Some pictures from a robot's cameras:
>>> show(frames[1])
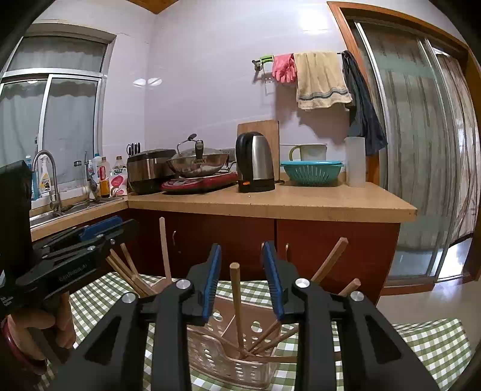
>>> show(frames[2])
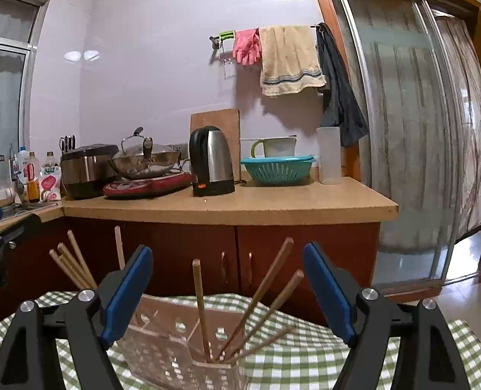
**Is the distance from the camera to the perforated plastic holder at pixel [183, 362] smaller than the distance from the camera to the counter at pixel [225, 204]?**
yes

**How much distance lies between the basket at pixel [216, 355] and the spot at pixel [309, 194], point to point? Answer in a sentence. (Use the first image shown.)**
From the basket at pixel [216, 355] to the spot at pixel [309, 194] it is 0.536 meters.

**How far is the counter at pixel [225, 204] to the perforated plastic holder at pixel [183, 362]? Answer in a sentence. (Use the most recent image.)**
From the counter at pixel [225, 204] to the perforated plastic holder at pixel [183, 362] it is 0.444 meters.

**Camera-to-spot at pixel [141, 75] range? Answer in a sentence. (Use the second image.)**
The spot at pixel [141, 75] appears at a camera distance of 1.160 meters.

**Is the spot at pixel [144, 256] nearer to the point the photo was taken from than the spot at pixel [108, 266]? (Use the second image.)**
yes

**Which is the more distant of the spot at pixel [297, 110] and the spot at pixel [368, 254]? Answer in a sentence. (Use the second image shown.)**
Of the spot at pixel [297, 110] and the spot at pixel [368, 254], the one with the larger depth is the spot at pixel [297, 110].

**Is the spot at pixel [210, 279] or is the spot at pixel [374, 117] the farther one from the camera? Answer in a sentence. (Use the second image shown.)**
Given the spot at pixel [210, 279] and the spot at pixel [374, 117], the farther one from the lens is the spot at pixel [374, 117].

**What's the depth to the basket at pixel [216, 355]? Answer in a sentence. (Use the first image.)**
Relative to the camera, the basket at pixel [216, 355] sits at a depth of 0.157 meters.

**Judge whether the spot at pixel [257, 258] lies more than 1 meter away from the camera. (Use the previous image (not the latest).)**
no

